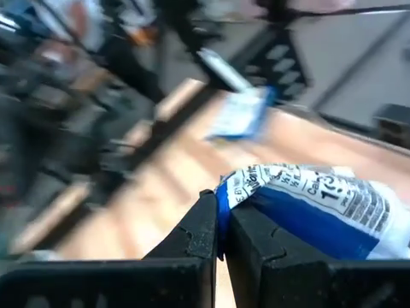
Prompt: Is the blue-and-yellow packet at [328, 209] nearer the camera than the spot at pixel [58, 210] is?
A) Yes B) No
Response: A

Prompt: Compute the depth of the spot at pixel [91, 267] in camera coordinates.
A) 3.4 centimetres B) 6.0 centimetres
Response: A

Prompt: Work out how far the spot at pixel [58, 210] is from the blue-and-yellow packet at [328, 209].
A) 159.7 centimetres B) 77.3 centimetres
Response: B

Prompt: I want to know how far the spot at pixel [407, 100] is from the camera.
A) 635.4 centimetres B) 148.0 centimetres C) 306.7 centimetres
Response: B

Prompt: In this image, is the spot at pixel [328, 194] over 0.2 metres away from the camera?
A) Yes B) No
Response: B

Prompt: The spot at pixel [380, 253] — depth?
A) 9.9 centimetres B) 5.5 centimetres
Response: A

